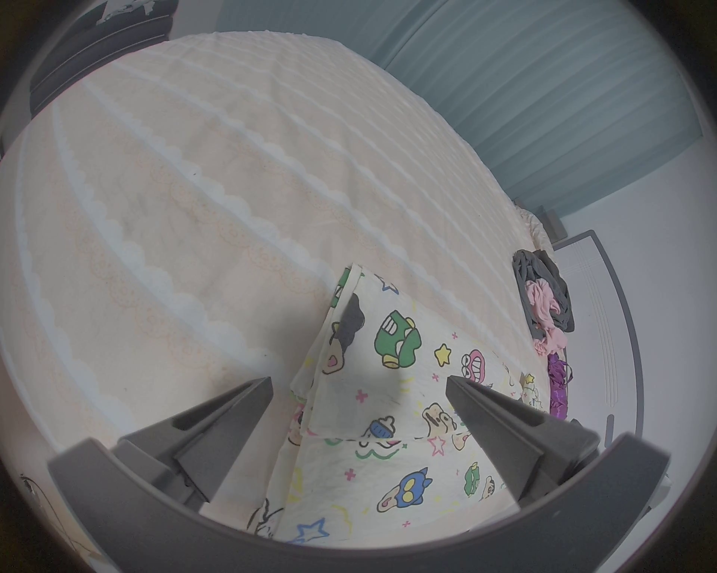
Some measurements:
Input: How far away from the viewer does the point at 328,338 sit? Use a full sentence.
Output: The distance from the camera to the point at 328,338 is 12.6 cm.
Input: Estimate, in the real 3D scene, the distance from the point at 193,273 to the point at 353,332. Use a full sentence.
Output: The distance from the point at 193,273 to the point at 353,332 is 11.4 cm.
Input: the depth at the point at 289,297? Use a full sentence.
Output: The camera sees the point at 289,297 at a depth of 12.9 cm.
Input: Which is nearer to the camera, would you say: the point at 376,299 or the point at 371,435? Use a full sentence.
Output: Measured from the camera, the closer of the point at 376,299 and the point at 371,435 is the point at 371,435.
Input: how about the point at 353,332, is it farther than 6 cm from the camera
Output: yes
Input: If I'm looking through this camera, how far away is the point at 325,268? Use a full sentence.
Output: The distance between the lens and the point at 325,268 is 15.1 cm.
